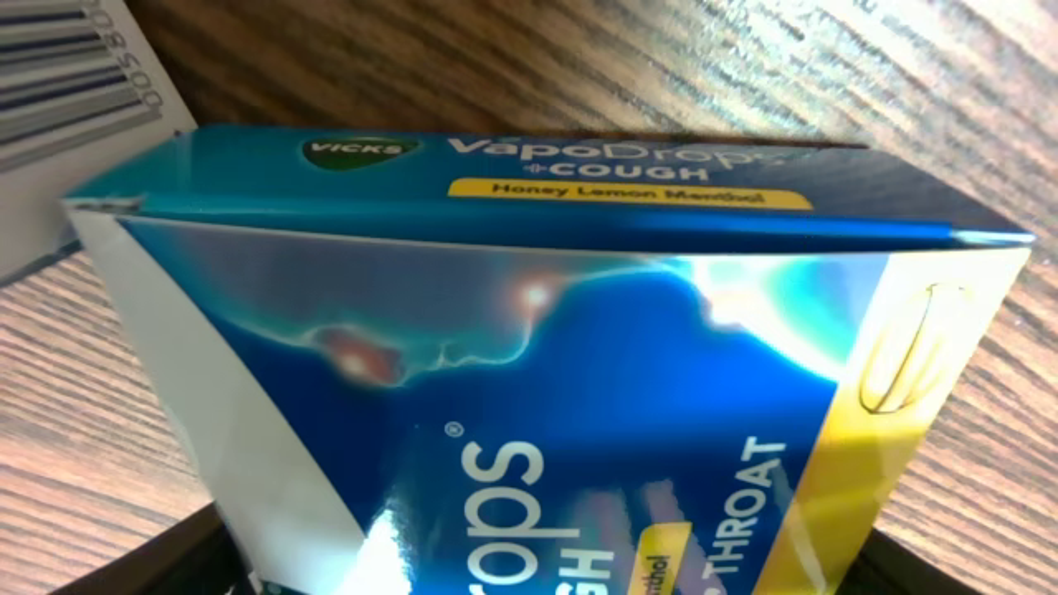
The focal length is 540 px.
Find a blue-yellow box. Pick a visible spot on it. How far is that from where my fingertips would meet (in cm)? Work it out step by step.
Where the fingertips would meet: pixel (525, 489), depth ≈ 9.5 cm
Blue-yellow box: pixel (549, 364), depth ≈ 4.7 cm
Forward = object depth − fingertip depth = 4.7 − 9.5 = -4.8 cm
Right of the fingertips ≈ 0.3 cm
Down from the fingertips ≈ -2.8 cm
Total distance = √(forward² + right² + down²) = √((-4.8)² + 0.3² + (-2.8)²) = 5.6 cm
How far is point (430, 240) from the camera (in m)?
0.042
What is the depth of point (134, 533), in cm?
11.6
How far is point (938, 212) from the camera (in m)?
0.047
